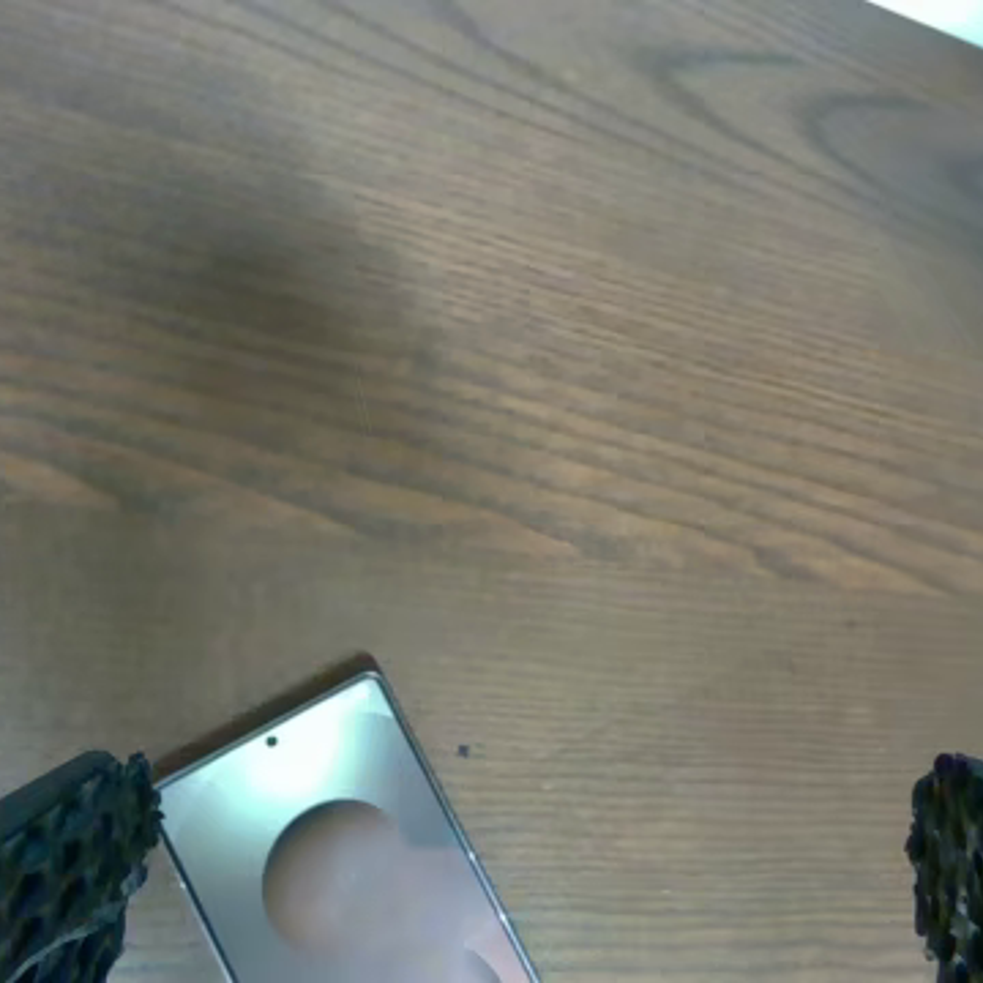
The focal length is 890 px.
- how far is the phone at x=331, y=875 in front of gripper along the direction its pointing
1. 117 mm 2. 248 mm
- 1
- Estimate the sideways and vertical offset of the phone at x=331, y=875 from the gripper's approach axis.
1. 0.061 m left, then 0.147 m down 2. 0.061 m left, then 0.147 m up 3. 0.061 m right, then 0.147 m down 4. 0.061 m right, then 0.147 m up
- 1
